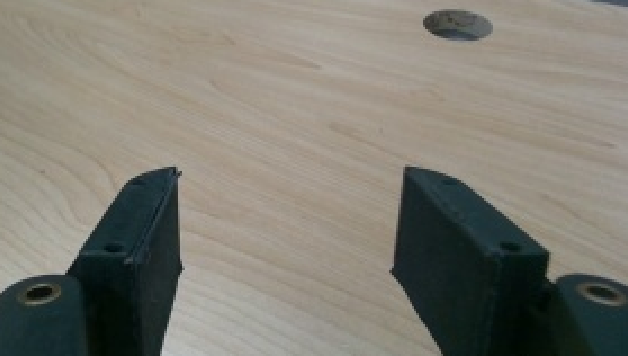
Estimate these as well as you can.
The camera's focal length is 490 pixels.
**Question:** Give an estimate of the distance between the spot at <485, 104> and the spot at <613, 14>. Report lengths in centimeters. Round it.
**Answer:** Around 16 centimeters.

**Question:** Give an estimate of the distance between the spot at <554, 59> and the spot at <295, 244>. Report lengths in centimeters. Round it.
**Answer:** Around 23 centimeters.

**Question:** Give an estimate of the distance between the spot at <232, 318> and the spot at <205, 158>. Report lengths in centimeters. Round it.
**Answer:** Around 10 centimeters.

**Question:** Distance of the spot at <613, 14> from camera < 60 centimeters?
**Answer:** Yes.

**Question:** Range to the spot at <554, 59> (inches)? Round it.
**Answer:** Depth: 14 inches.

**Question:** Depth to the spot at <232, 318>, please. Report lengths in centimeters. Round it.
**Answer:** Roughly 20 centimeters.

